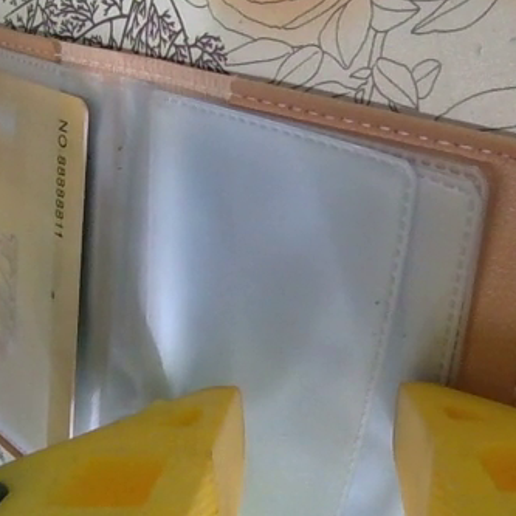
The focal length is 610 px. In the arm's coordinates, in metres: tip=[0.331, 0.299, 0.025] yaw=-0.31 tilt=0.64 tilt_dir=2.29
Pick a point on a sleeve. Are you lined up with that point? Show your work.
Sleeve: pixel (282, 262)
Going straight down, the gripper lands at: (347, 394)
Offset right in the picture: about -0.012 m
Offset up in the picture: about 0.021 m
Picture right, in the arm's axes = (cos(yaw), sin(yaw)) = (cos(-0.31), sin(-0.31)) = (0.952, -0.305)
Picture up, in the arm's axes = (-sin(yaw), cos(yaw)) = (0.305, 0.952)
Move = offset right * picture right + offset up * picture up = -0.012 * (0.952, -0.305) + 0.021 * (0.305, 0.952) = (-0.005, 0.024) m
Goal = tip + move = (0.331, 0.299) + (-0.005, 0.024) = (0.326, 0.323) m
Distance to move = sqrt((-0.005)^2 + 0.024^2) = 0.025 m
Lined up (within 0.02 m)? 0.025 >= 0.02, so no
